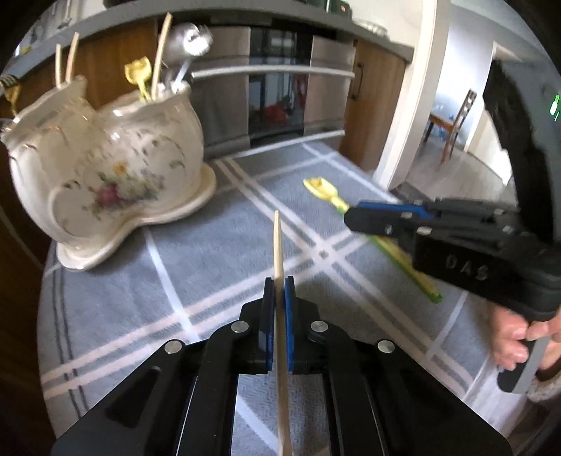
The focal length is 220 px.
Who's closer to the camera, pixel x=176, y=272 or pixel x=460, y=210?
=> Pixel x=460, y=210.
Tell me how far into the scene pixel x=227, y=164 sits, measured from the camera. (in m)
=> 0.260 m.
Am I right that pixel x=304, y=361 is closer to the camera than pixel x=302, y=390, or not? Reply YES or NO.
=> YES.
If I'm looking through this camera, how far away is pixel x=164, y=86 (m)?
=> 0.141 m.
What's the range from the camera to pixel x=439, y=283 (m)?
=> 0.161 m.
